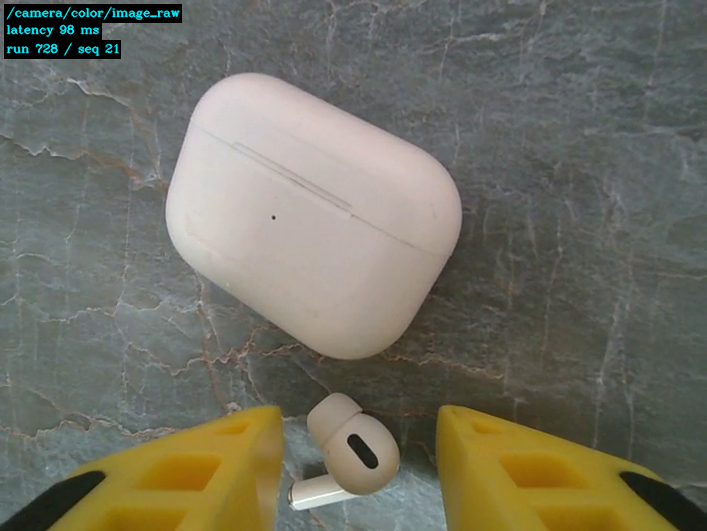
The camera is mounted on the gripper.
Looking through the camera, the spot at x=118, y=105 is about 0.12 metres away.
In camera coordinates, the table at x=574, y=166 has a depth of 0.08 metres.
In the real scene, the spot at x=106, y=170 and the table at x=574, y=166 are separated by 0.12 metres, point to point.
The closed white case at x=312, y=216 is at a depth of 0.08 metres.
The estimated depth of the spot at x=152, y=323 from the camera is 0.12 metres.
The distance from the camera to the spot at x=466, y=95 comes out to 0.09 metres.
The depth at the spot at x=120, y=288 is 0.12 metres.
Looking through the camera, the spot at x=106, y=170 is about 0.12 metres away.
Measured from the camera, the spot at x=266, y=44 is 0.10 metres away.
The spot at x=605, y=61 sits 0.08 metres from the camera.
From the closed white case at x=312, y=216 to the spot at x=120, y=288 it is 0.08 metres.
